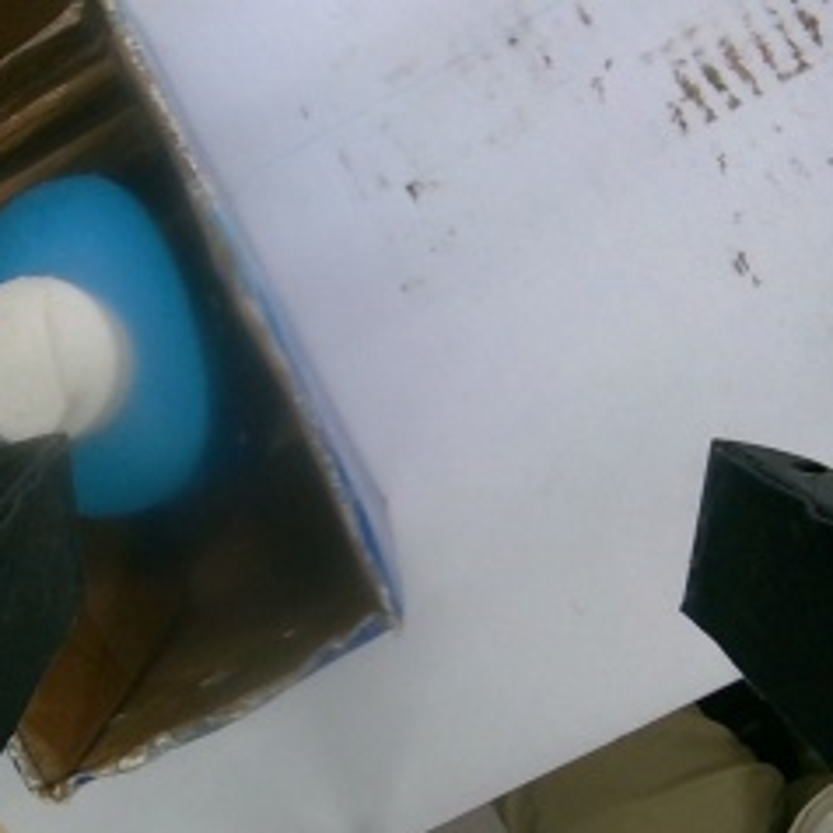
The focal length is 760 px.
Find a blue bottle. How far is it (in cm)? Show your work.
Location: (152, 376)
Endpoints: (8, 211), (155, 505)
Apparent size = √((155 − 8)² + (505 − 211)²) = 329 px
Actual size ≈ 7.7 cm
Depth = focal length × actual size / apparent size = 760 × 7.7 / 329 = 17.8 cm
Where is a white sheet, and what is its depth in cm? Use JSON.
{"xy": [544, 351], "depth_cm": 33.0}
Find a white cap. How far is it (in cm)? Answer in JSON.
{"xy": [40, 358], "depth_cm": 13.7}
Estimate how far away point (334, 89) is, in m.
0.330
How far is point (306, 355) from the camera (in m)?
0.334
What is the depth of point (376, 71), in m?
0.329
